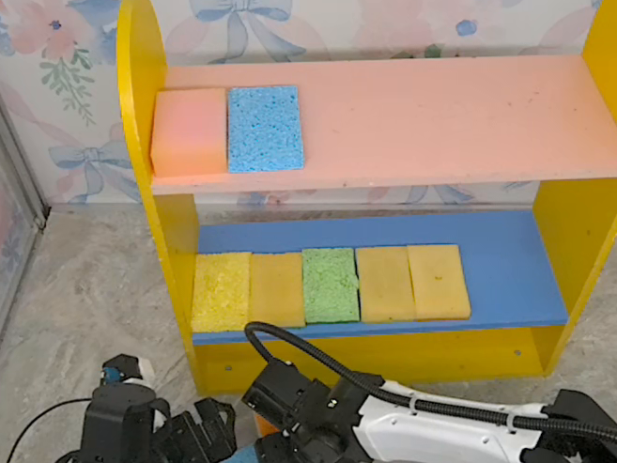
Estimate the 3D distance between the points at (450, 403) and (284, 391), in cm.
19.8
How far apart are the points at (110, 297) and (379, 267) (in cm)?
44.8
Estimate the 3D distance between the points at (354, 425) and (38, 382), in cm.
57.7
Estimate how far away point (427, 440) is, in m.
0.608
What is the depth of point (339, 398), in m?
0.687
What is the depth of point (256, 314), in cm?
89.6
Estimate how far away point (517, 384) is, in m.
1.018
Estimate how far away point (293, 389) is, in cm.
73.4
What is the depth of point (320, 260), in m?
0.950
